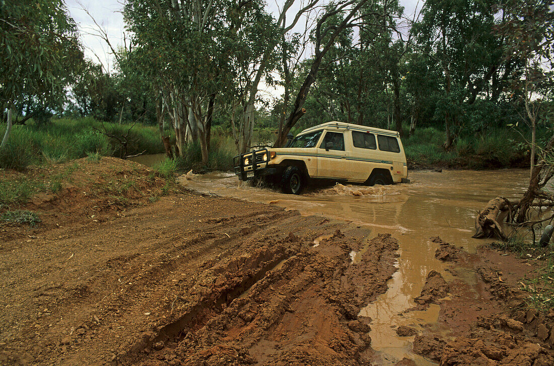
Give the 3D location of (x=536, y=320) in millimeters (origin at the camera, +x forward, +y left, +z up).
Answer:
(2395, -1748, -926)

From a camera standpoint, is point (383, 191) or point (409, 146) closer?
point (383, 191)

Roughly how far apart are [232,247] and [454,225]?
395 centimetres

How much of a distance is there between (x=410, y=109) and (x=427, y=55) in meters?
9.16

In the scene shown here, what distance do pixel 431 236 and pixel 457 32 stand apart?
1727 cm

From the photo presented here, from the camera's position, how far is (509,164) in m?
16.6

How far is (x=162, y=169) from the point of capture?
9039 millimetres

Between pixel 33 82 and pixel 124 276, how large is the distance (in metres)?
4.05

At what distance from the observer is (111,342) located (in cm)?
221

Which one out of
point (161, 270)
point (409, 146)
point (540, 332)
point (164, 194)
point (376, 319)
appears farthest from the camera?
point (409, 146)

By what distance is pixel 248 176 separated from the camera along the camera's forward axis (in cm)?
956

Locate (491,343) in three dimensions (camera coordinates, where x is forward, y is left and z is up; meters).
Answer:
(2.20, -1.33, -0.99)

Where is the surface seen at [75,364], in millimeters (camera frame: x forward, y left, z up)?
(1986, 1126, -1015)

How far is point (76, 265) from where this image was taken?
3.33 metres

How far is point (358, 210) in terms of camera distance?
7453 mm

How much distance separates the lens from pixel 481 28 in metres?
17.5

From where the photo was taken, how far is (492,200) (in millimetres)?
5957

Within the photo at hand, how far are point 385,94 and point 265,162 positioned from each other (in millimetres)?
19075

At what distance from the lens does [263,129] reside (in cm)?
2098

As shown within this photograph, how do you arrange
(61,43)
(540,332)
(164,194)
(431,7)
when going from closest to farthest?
(540,332) → (61,43) → (164,194) → (431,7)

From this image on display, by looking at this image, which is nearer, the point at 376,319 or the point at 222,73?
the point at 376,319

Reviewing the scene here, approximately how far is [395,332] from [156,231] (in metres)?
3.25

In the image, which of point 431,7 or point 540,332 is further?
point 431,7
